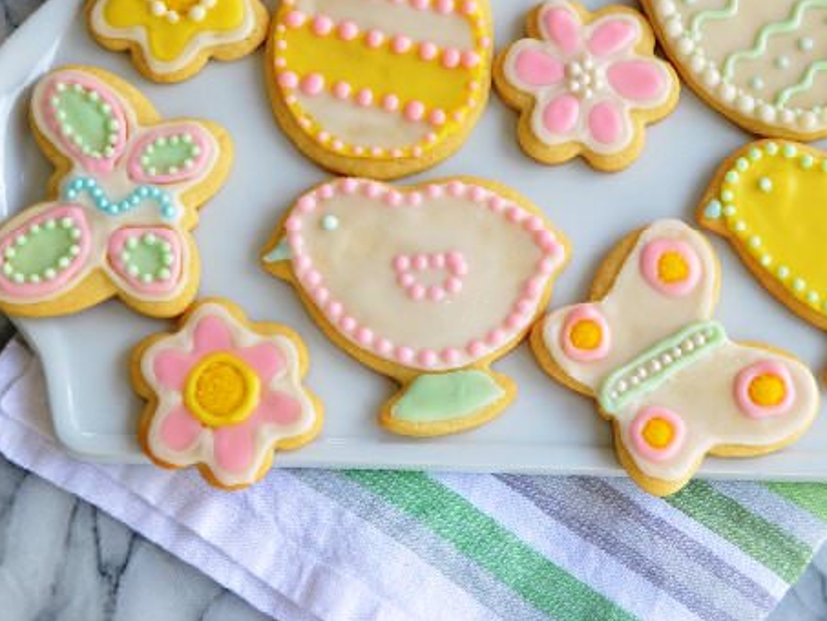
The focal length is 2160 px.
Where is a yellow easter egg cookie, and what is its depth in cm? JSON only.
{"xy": [384, 44], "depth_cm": 67.0}
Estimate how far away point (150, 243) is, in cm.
65.8
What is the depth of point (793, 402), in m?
0.655
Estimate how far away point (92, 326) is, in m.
0.669
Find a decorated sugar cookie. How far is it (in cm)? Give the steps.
Position in the image: (424, 289)
Opposite edges: (296, 205), (515, 344)
Apparent size = √((515 − 296)² + (344 − 205)²) = 259 px
Actual size ≈ 7.9 cm
Distance from the camera = focal length × actual size ÷ apparent size = 2160 × 7.9 ÷ 259 = 65.9 cm
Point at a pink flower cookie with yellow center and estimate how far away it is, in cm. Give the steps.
Position in the image: (223, 395)
Opposite edges: (130, 366), (320, 424)
Apparent size = √((320 − 130)² + (424 − 366)²) = 199 px
Actual size ≈ 6.0 cm
Distance from the camera = focal length × actual size ÷ apparent size = 2160 × 6.0 ÷ 199 = 65.1 cm
